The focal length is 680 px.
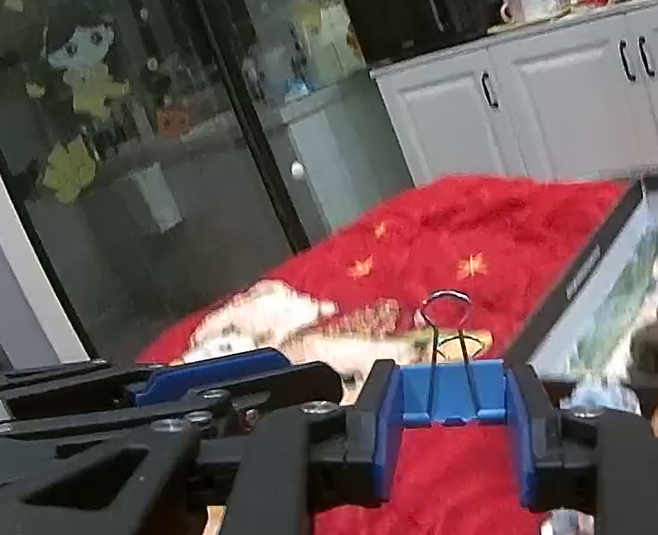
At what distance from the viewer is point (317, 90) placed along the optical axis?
228.5 centimetres

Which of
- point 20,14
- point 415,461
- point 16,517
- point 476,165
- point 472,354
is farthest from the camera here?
point 476,165

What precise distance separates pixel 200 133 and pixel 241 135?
0.493ft

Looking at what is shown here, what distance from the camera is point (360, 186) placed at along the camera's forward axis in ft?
7.824

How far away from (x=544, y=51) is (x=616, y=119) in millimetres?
278

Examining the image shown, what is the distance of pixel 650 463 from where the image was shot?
2.98 inches

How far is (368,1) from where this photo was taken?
2.100 metres

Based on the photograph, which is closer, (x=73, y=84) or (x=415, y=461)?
(x=415, y=461)

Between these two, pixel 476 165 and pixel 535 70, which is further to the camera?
pixel 476 165

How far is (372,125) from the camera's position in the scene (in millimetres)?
2413

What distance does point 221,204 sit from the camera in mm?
1995

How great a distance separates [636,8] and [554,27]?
24.3cm

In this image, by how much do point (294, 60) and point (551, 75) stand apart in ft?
2.790

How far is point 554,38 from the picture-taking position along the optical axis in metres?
1.742

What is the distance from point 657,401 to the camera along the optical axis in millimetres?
235

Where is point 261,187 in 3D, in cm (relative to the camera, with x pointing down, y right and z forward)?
(-24.4, -21.0, 210.0)

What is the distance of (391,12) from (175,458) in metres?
2.159

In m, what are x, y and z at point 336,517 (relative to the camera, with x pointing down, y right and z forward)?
(0.119, 0.001, 0.314)

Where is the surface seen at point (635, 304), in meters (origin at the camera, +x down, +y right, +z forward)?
(0.022, 0.166, 0.348)

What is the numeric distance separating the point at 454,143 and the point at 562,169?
0.377 m

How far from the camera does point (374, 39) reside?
216.6 centimetres

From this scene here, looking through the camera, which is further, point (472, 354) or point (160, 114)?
point (160, 114)

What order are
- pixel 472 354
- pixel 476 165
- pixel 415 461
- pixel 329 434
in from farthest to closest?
pixel 476 165
pixel 472 354
pixel 415 461
pixel 329 434
